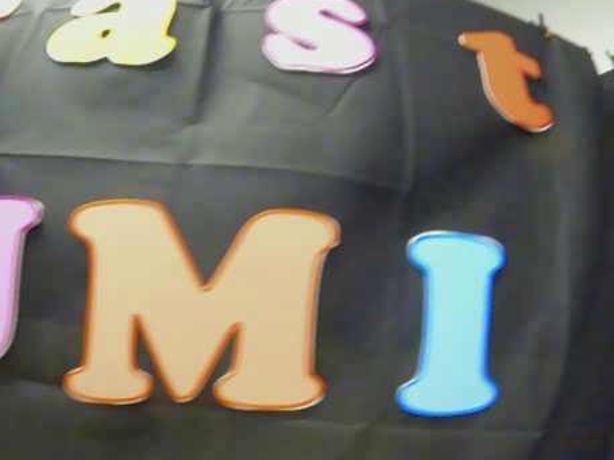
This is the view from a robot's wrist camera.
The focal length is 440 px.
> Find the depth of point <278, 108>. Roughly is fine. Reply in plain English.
67 cm from the camera.
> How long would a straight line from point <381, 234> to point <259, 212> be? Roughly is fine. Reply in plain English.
~17 cm
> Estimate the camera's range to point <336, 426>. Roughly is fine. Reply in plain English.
53 cm.
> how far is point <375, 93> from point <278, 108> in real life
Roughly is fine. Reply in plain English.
About 17 cm apart.
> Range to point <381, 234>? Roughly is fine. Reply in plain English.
63 cm or so.
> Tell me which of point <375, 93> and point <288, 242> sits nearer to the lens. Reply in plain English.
The nearer one is point <288, 242>.
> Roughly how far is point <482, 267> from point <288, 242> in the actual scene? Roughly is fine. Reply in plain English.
Around 31 cm.
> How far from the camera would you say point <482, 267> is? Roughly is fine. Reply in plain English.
Depth: 65 cm.
